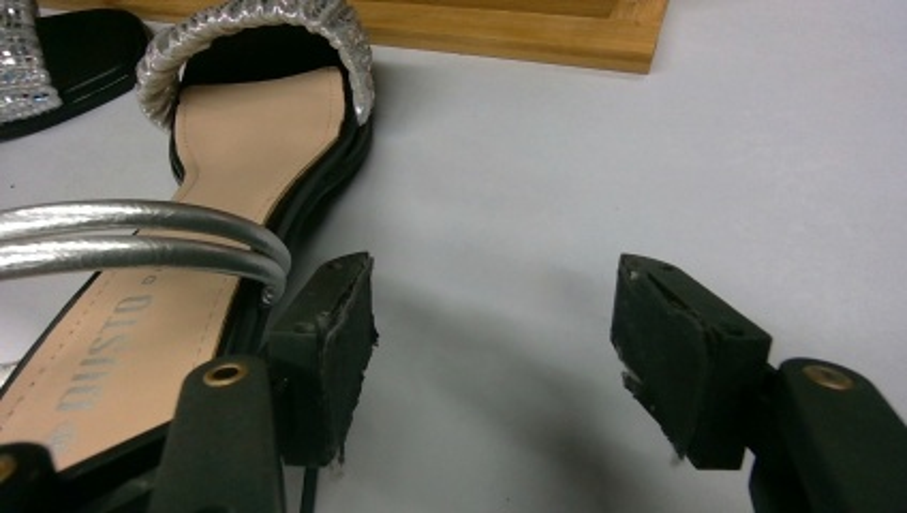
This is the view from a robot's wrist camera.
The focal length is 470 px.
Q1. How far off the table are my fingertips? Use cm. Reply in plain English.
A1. The tool tip's height over the table is 3.0 centimeters.

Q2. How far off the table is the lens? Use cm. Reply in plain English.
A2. The camera is 12.9 centimeters above the table.

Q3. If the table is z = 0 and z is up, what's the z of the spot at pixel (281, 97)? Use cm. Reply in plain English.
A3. The spot at pixel (281, 97) is 1.5 centimeters above the table.

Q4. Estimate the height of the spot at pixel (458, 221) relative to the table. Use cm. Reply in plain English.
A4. Measured up from the table, the spot at pixel (458, 221) is at 0.0 centimeters.

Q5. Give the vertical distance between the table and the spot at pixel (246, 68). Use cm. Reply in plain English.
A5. Measured up from the table, the spot at pixel (246, 68) is at 1.6 centimeters.

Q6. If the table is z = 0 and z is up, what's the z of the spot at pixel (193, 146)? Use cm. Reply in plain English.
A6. Measured up from the table, the spot at pixel (193, 146) is at 1.6 centimeters.

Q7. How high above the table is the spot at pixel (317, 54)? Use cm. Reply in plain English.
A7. Relative to the table, the height of the spot at pixel (317, 54) is 1.8 centimeters.

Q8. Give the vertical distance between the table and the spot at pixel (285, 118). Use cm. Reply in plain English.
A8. Measured up from the table, the spot at pixel (285, 118) is at 1.7 centimeters.

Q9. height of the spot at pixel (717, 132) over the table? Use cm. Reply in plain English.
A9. The spot at pixel (717, 132) is 0.0 centimeters above the table.

